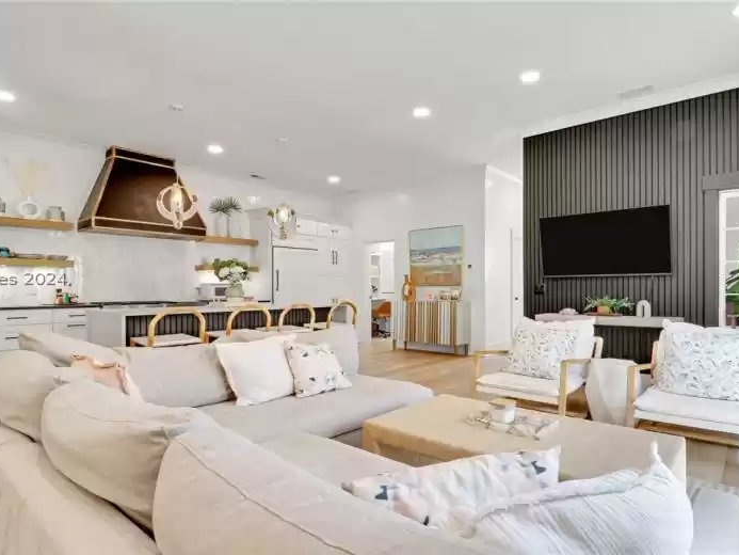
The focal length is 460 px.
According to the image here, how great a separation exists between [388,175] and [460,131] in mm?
2187

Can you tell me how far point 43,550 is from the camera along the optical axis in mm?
967

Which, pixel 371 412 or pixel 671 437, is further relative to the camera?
pixel 371 412

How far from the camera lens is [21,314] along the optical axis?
516 cm

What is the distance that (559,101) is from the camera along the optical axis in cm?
431

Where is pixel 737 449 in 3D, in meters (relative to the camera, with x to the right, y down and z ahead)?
(2.45, 1.15, 2.89)

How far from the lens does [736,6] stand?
9.00 feet

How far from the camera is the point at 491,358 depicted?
6441mm

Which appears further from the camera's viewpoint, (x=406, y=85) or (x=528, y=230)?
(x=528, y=230)

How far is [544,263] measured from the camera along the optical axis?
17.2ft

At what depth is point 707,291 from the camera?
4.16 meters

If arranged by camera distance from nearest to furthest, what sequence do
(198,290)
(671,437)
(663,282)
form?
1. (671,437)
2. (663,282)
3. (198,290)

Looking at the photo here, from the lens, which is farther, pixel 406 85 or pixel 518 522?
pixel 406 85

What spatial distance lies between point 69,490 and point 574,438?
5.93ft

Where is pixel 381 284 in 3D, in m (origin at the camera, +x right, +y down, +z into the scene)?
(0.30, 0.16, 10.83)

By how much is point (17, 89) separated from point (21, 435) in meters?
4.07

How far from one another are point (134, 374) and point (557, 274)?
171 inches

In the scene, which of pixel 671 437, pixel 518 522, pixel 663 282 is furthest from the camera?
pixel 663 282

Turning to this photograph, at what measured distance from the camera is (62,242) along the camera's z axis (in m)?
6.00

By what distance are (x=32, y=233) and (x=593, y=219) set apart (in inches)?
257

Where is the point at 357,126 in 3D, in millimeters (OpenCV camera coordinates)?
(-119, -1671, 5121)

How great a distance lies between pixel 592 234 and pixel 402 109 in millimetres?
2449

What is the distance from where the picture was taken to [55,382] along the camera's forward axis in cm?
146
